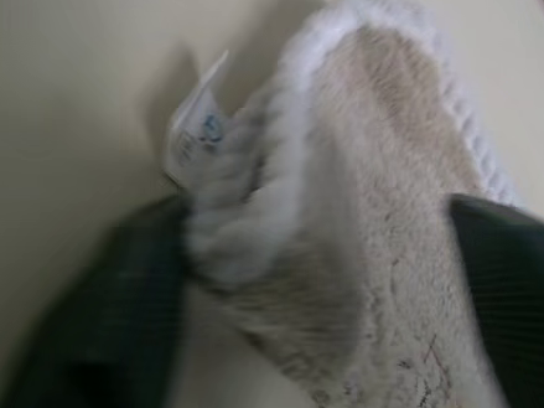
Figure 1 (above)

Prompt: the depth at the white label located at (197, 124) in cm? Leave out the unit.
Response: 9.9

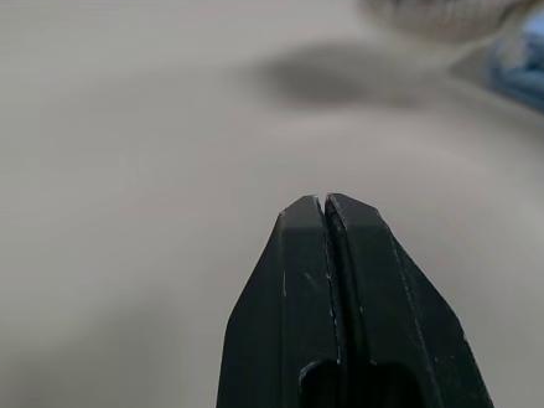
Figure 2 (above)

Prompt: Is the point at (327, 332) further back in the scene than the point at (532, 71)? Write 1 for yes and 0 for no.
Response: 0

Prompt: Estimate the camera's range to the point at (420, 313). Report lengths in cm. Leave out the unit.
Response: 6.5

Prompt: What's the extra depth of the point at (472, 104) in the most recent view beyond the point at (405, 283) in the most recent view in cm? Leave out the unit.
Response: 28.5

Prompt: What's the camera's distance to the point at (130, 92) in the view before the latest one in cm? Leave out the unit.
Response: 9.2

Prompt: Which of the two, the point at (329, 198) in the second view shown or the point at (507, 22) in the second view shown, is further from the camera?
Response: point at (507, 22) in the second view shown

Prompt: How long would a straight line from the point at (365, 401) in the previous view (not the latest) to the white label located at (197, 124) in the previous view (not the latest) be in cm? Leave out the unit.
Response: 6.5

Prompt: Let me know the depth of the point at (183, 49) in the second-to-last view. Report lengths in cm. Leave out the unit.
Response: 10.2

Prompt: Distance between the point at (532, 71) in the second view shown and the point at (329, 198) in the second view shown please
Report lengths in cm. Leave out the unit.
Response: 35.6

